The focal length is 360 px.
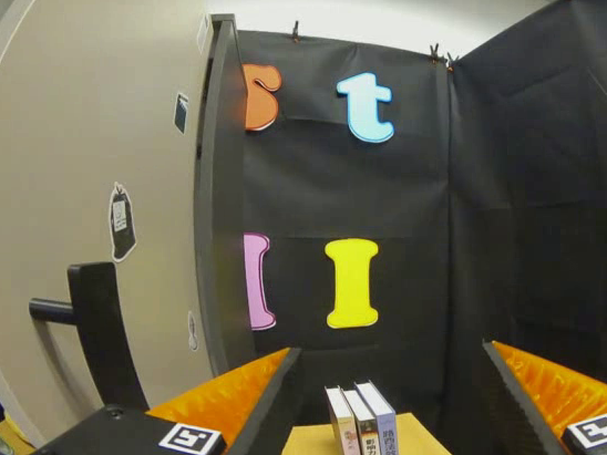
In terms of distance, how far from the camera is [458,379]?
1.05m

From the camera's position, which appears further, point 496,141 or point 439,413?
point 439,413

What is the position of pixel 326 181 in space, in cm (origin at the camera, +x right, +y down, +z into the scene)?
(7.0, -16.5, 110.4)

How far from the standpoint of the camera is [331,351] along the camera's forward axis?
1.08m

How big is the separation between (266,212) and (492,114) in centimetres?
79.8

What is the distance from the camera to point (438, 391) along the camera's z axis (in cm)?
111.1

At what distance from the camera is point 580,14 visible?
0.51 m

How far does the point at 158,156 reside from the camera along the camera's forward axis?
293 mm

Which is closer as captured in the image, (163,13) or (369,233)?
(163,13)

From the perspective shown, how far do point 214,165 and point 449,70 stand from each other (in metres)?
1.22

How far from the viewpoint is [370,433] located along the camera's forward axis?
0.53 metres

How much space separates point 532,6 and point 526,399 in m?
2.49

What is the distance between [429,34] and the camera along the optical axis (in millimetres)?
1267

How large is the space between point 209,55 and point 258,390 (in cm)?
48.3

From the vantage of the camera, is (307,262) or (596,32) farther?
(307,262)

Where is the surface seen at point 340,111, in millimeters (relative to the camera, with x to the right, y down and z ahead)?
(114, -441, 1128)

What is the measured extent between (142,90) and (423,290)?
1.10 meters

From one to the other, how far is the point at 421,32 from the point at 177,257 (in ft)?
4.86

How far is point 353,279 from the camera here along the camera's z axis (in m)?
1.10

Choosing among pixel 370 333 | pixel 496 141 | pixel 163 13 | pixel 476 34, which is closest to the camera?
pixel 163 13

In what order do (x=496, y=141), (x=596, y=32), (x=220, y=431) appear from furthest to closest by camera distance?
(x=496, y=141)
(x=596, y=32)
(x=220, y=431)

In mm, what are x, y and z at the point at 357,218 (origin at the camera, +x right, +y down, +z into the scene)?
(170, -31, 1116)

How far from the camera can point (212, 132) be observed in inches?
17.45
